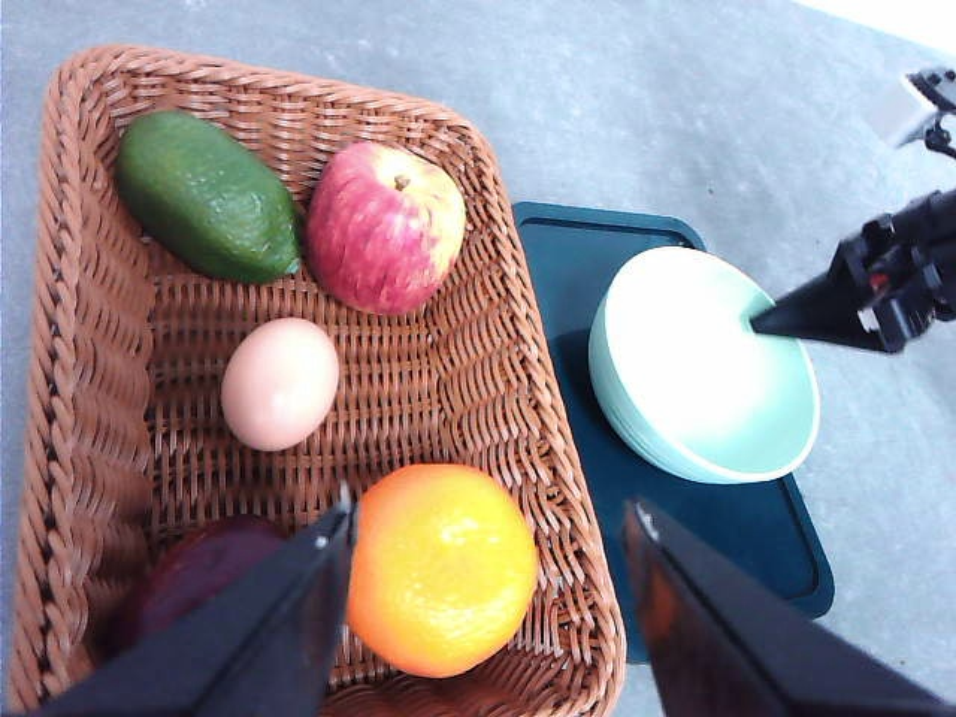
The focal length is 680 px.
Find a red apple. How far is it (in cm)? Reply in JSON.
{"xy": [386, 212], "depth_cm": 28.7}
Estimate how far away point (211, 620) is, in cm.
8.5
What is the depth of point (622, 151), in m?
0.51
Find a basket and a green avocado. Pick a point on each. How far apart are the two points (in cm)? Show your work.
Basket: pixel (135, 459), depth ≈ 25.9 cm
Green avocado: pixel (197, 190), depth ≈ 27.6 cm
Offset across the image ≈ 10.8 cm
Depth offset = 27.6 − 25.9 = 1.7 cm
Distance = √(offset across the image² + depth offset²) = √(10.8² + 1.7²) = 10.9 cm
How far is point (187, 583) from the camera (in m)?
0.21
